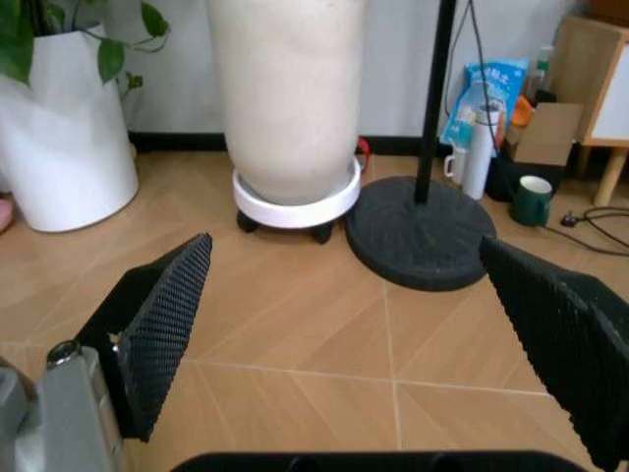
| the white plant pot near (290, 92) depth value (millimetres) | 730 |
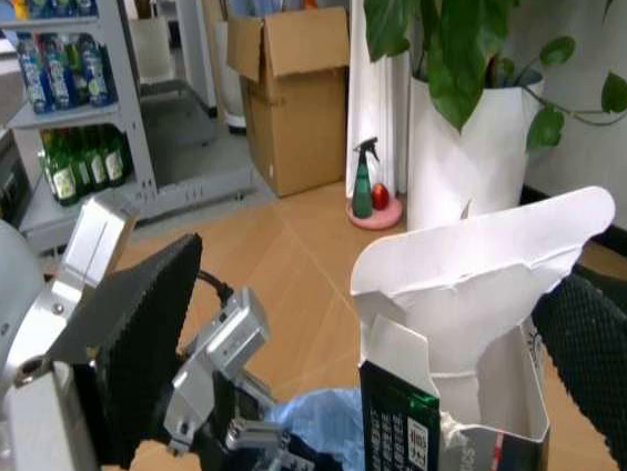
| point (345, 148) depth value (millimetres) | 1649 |
